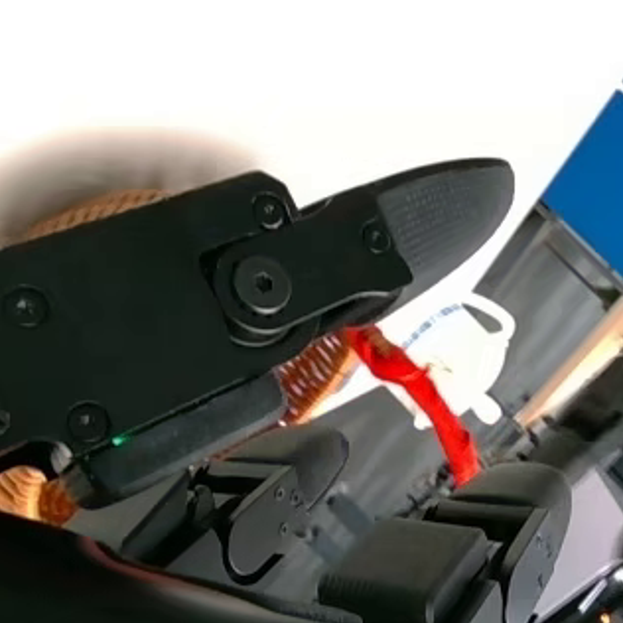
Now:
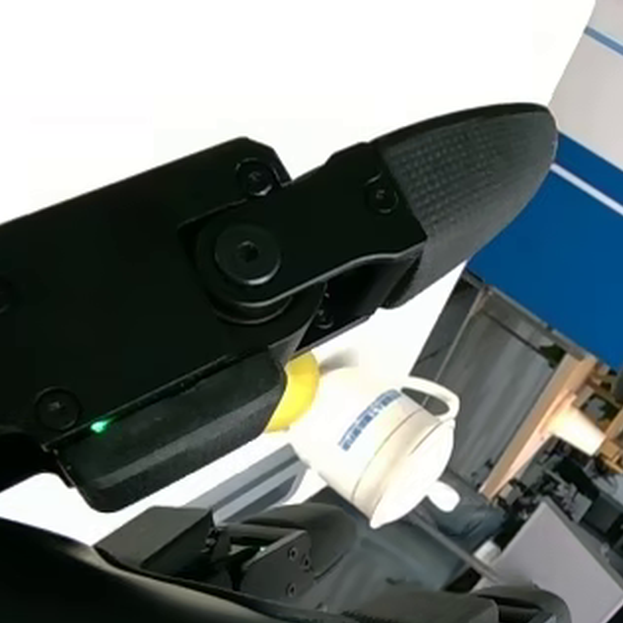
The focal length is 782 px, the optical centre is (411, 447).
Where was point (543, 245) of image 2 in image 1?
[618, 184]
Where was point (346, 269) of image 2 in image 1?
on the gripper
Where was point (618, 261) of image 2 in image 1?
out of view
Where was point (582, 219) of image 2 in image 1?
out of view
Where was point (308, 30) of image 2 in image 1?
out of view
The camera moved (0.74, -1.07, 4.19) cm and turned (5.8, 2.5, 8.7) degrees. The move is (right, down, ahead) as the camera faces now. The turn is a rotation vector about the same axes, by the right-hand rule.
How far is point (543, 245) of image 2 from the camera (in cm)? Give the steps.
Match in image 1: (618, 184)
Lens distortion: small
With the camera's turn undone = (618, 184) rotated by (-5.8, -2.5, -8.7) degrees = (542, 247)
Parallax in y = 247 - 245 = 2 px, too small to triangulate
Depth ≈ 131.5 cm
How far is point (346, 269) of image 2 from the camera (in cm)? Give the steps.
Match in image 1: it moves with the camera, so can't triangulate
Depth ≈ 8.4 cm
